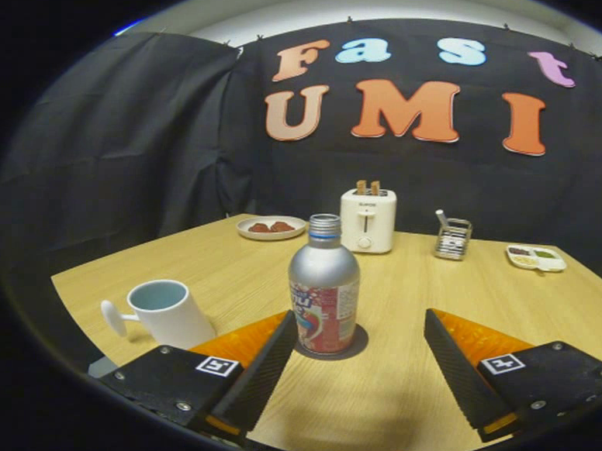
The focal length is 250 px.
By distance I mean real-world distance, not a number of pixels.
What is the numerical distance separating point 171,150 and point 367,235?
2.906ft

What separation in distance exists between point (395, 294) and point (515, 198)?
1.896 ft

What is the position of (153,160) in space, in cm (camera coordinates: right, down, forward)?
(-62.7, -30.0, 88.8)

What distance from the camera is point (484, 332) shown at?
91mm

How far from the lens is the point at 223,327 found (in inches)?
11.85

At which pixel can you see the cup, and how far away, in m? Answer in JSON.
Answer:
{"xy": [164, 314], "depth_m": 0.207}

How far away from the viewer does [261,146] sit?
0.988 m

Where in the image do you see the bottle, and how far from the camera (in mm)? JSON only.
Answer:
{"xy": [324, 287], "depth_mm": 200}

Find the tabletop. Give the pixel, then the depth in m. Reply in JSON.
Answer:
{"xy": [393, 303], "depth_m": 0.362}

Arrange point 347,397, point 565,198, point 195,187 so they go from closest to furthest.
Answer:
point 347,397 → point 565,198 → point 195,187

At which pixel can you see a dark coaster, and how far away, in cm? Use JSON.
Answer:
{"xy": [354, 347], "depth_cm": 26.6}

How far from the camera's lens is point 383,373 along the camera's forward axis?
21.9cm

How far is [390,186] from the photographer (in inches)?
30.58

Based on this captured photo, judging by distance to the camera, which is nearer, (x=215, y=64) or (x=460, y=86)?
(x=460, y=86)

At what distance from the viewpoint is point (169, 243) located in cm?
63.1

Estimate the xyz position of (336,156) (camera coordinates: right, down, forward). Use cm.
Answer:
(11.4, -27.2, 84.2)

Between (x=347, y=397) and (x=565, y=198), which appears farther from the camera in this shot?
(x=565, y=198)

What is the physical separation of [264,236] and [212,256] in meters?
0.160

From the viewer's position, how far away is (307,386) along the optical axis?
8.13 inches

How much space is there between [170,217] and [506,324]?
1177 millimetres

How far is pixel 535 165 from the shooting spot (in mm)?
504
